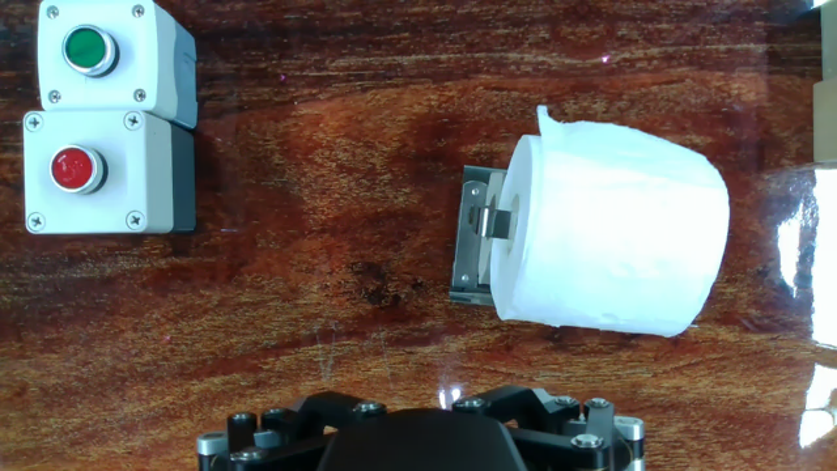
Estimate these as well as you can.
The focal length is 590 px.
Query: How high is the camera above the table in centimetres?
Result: 44.7
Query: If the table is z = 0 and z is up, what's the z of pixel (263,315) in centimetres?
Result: 0.0
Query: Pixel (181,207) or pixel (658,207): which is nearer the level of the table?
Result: pixel (181,207)
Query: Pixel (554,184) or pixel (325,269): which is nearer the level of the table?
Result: pixel (325,269)
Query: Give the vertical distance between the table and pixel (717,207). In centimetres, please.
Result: 11.8
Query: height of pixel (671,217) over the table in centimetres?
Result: 12.0
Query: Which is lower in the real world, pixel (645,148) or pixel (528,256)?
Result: pixel (645,148)
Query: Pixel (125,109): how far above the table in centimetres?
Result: 7.9
